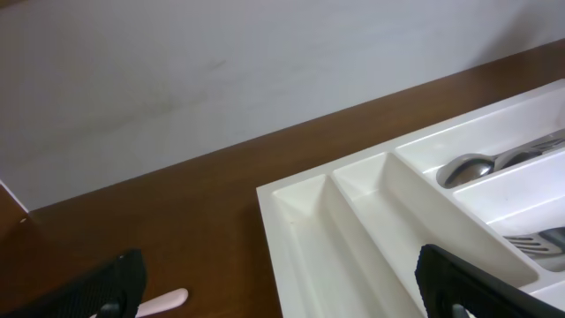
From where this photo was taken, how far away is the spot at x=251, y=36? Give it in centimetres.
53.2
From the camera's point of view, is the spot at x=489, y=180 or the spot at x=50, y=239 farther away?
spot at x=50, y=239
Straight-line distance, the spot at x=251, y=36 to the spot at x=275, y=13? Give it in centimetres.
6.1
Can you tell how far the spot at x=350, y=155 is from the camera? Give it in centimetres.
36.7
